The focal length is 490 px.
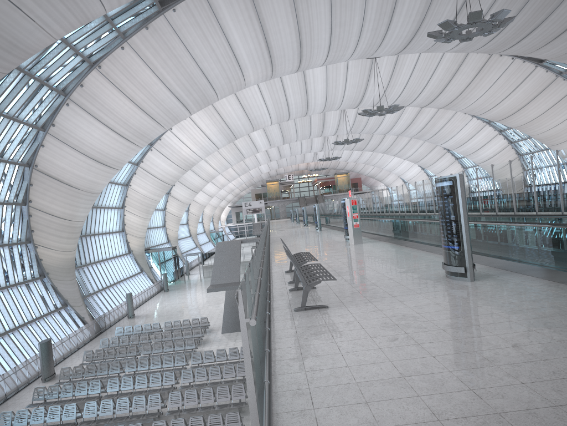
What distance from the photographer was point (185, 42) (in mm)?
26719

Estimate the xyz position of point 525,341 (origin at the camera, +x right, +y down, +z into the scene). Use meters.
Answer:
(2.41, 1.28, 4.90)

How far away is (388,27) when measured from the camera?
30.2 m

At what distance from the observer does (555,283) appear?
24.8 ft

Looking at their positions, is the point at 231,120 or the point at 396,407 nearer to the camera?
the point at 396,407

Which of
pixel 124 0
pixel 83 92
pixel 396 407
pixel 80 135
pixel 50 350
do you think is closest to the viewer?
pixel 396 407

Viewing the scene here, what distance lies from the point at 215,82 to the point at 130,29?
6.98 m

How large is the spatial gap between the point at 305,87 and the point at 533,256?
39132 mm

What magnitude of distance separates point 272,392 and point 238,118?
4424 cm

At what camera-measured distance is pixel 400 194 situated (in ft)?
72.9

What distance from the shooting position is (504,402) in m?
3.56

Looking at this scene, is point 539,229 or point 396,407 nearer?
point 396,407

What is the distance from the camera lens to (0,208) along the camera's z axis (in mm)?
25824

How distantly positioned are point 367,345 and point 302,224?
2011 inches

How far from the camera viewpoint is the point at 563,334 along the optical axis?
4991mm

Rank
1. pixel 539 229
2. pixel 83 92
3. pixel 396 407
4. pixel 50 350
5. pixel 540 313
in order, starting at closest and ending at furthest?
1. pixel 396 407
2. pixel 540 313
3. pixel 539 229
4. pixel 50 350
5. pixel 83 92

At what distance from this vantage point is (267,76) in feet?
111

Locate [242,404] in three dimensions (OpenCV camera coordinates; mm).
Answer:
(-1361, 6295, 16205)

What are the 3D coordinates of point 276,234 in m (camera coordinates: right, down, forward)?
(-0.55, 1.60, 35.99)

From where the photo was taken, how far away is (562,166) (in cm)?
989

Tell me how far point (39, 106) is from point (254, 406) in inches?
1017

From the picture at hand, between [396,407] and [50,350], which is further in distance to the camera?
[50,350]

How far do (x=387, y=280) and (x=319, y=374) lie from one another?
5337 mm
